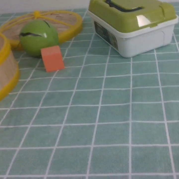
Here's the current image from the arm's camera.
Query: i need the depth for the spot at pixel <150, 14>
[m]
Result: 0.417 m
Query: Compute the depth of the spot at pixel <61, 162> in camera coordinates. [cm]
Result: 28.4 cm
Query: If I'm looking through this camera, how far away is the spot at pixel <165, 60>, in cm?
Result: 43.3 cm
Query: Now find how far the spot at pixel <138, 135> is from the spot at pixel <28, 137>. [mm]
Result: 153 mm
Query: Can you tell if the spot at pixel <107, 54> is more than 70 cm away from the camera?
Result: no
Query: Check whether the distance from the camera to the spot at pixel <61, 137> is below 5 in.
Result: no
